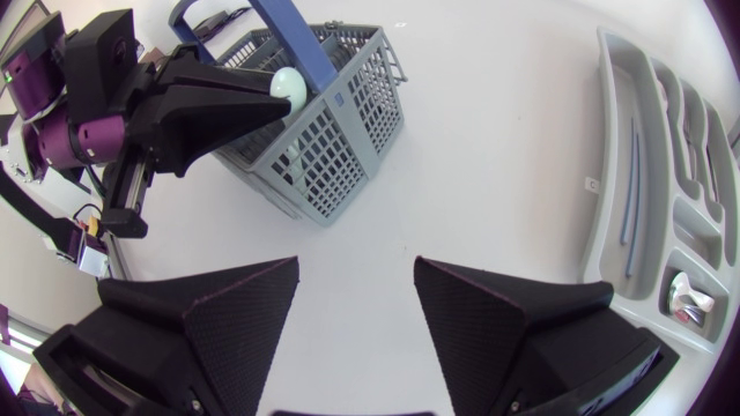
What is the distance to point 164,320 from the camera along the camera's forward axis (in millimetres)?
38

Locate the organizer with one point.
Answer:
[612, 173]

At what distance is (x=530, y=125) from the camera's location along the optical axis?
0.744 feet

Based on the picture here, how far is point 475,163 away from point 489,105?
0.262 ft

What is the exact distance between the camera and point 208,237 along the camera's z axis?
0.298 m

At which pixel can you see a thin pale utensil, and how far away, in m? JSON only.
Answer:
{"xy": [286, 83], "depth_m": 0.149}

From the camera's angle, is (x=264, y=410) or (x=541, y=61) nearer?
(x=264, y=410)

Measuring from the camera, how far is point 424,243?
21.4 centimetres

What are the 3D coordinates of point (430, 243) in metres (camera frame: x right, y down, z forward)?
(0.060, 0.041, 0.212)

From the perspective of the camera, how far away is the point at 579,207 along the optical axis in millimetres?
176

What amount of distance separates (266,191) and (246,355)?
13.6 centimetres

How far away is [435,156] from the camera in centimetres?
24.7

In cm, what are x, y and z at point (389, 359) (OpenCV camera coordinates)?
(2.4, 13.1, 17.9)

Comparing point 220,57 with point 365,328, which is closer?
point 365,328

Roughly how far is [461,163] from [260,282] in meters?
0.212

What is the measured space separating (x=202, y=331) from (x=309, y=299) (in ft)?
0.621

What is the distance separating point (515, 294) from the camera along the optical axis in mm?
53

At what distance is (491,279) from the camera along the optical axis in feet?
0.220

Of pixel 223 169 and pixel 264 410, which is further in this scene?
pixel 223 169

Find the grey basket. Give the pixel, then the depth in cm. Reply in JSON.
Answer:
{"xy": [348, 128], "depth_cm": 19.9}
